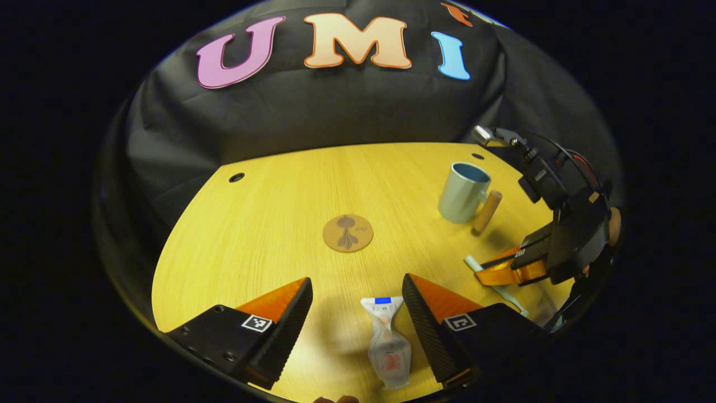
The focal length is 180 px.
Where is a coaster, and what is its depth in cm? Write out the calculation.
Position in the image: (349, 228)
Opposite edges: (323, 233), (373, 233)
Apparent size = 373 - 323 = 50 px
Real size ≈ 8.0 cm
Depth = focal length · real size / apparent size = 180 · 8.0 / 50 = 28.8 cm
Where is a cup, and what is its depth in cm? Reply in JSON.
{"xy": [468, 181], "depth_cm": 23.1}
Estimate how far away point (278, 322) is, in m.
0.073
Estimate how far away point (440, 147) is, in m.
0.584
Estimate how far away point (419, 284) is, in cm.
12.4
